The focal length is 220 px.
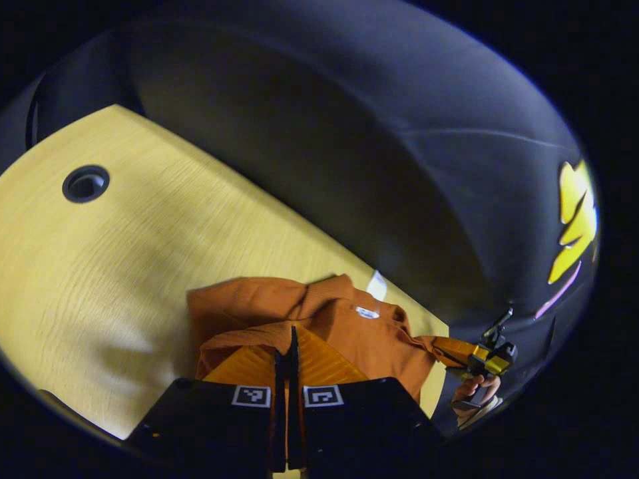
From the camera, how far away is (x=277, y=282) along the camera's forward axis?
0.671 feet

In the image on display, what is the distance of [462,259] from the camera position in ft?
0.804

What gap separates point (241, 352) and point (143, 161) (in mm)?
226

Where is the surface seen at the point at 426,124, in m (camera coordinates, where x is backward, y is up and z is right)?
(-0.113, 0.089, 0.078)

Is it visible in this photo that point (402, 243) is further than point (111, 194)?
Yes

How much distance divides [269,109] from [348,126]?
0.215ft

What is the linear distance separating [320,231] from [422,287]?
0.229 metres

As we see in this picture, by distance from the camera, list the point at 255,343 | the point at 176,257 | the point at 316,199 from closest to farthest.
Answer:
the point at 255,343 < the point at 176,257 < the point at 316,199

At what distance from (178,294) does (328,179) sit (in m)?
0.181

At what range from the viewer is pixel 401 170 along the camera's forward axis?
16.0cm

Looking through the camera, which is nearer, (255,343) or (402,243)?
(255,343)

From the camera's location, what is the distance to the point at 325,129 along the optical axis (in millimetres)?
147

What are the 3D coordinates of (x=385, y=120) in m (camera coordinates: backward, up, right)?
(-0.123, 0.094, 0.049)

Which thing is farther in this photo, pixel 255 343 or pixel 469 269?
pixel 469 269

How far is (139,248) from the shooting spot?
0.130 metres

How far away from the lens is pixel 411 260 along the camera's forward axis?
285mm

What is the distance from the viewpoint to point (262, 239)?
220 millimetres

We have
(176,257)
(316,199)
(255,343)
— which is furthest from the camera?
(316,199)

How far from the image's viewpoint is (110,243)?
11.1 centimetres

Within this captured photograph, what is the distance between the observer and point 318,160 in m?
0.181

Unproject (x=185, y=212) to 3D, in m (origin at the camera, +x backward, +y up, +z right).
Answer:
(-0.171, 0.030, -0.126)

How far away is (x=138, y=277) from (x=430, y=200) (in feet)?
0.869

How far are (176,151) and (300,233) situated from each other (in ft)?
0.629
